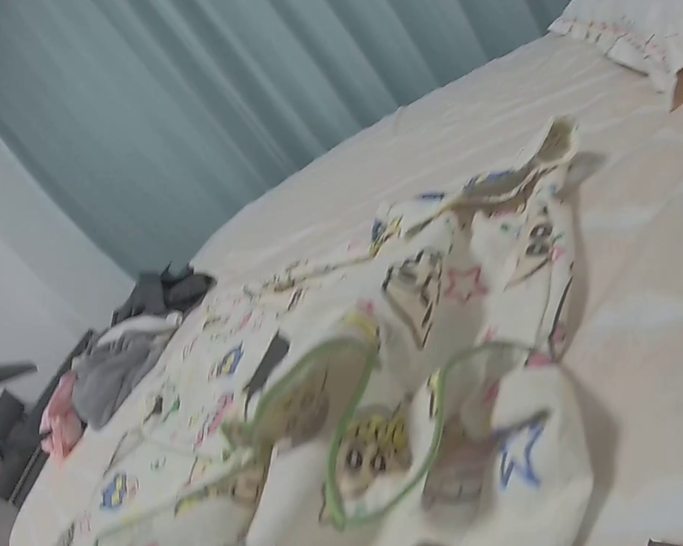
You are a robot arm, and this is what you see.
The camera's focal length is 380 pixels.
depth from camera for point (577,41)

579 mm

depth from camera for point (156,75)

1710 mm

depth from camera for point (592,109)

298 mm

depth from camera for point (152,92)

1771 mm

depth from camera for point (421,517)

99 mm

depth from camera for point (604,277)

139 mm

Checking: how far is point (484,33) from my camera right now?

1198 mm

